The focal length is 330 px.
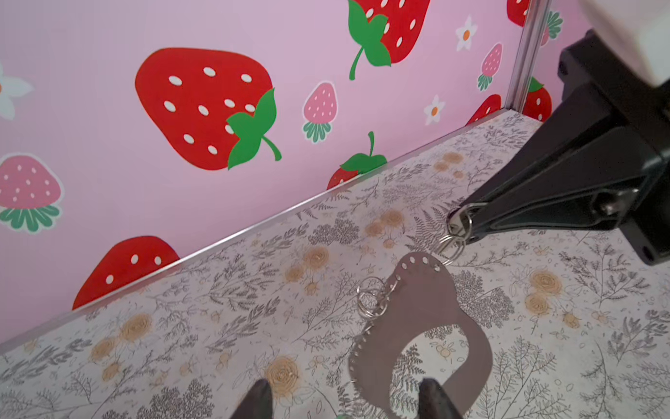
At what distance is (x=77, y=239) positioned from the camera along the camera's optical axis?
462 millimetres

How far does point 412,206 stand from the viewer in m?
0.573

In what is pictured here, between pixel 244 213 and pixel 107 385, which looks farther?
pixel 244 213

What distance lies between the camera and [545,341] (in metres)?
0.379

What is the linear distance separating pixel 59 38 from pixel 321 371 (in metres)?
0.447

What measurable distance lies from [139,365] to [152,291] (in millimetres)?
107

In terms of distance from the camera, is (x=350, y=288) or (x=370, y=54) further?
(x=370, y=54)

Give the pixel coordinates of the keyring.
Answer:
(359,299)

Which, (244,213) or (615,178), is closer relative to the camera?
(615,178)

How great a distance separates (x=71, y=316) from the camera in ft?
1.606

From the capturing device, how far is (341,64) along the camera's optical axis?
21.37 inches

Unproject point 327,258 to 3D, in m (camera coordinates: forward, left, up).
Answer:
(0.506, 0.012, -0.072)

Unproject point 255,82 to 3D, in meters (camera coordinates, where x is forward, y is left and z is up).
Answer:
(0.486, 0.117, 0.175)

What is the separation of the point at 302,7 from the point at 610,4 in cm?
46.0

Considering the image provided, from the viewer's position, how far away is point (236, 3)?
1.398ft

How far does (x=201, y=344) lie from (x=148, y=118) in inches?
11.17

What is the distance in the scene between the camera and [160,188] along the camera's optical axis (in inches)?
19.24

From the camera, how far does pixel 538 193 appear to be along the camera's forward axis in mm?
149
